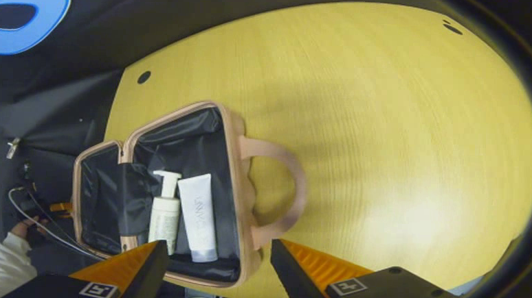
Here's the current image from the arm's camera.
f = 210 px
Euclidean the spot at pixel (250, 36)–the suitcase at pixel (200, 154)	30.4 cm
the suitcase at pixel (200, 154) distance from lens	32.7 cm
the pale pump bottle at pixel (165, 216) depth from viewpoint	29.7 cm
